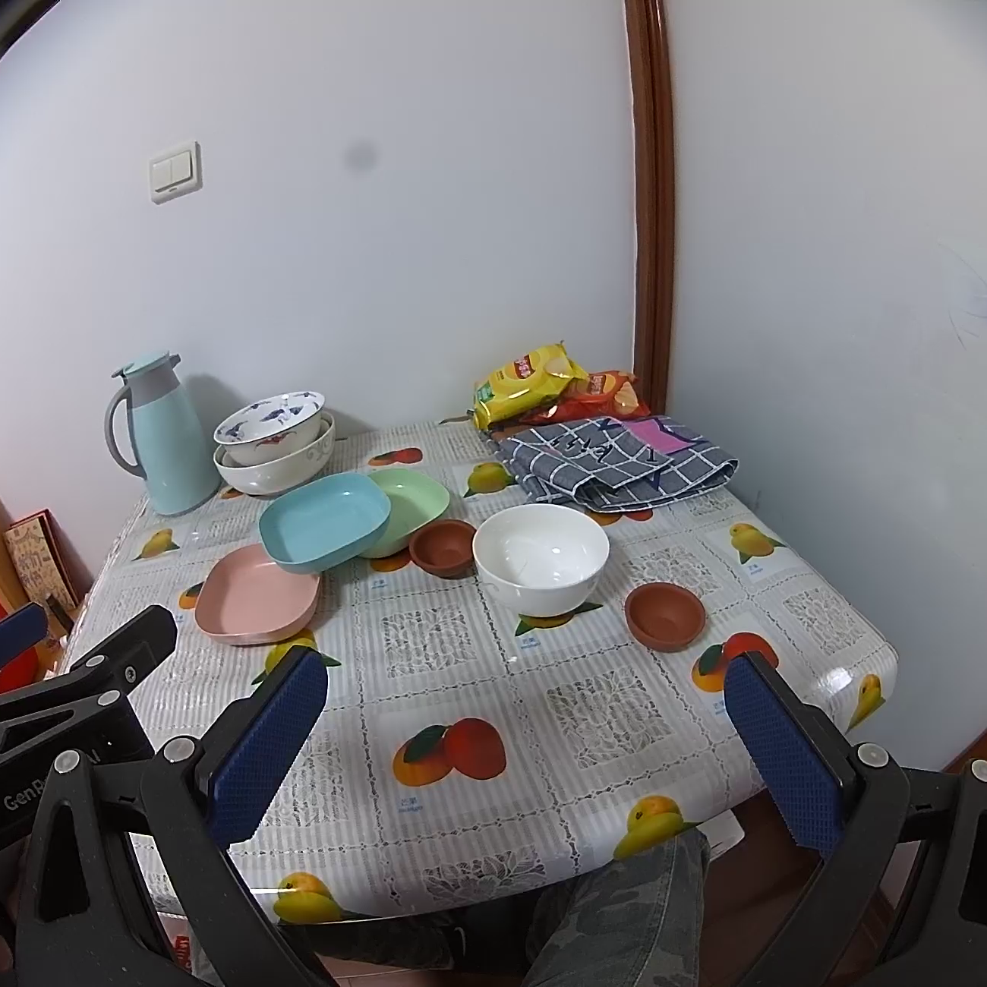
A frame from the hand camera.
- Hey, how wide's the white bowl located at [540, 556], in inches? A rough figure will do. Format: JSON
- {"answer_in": 5}
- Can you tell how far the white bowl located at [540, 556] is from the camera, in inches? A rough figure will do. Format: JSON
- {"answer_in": 18}
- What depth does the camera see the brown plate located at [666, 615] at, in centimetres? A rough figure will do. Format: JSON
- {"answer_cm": 40}
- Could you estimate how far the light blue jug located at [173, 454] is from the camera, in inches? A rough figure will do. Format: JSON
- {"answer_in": 21}
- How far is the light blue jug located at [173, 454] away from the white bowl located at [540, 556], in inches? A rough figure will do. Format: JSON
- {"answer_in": 22}
